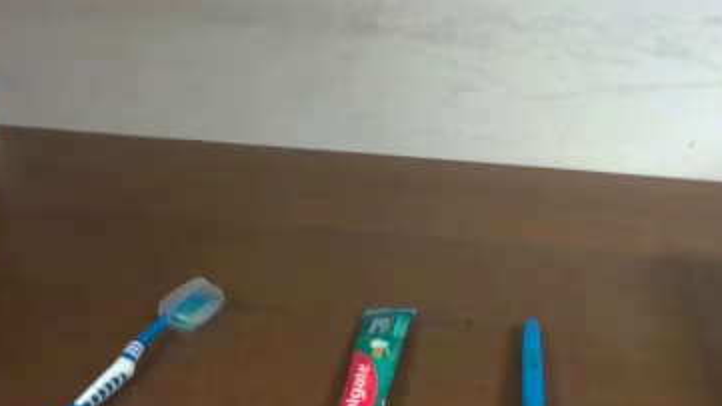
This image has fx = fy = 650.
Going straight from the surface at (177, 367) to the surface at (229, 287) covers 8.1cm.
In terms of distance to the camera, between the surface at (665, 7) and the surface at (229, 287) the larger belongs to the surface at (665, 7).
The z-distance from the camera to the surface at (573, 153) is 59.8cm.
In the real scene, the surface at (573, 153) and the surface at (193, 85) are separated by 36.8cm, point to point.
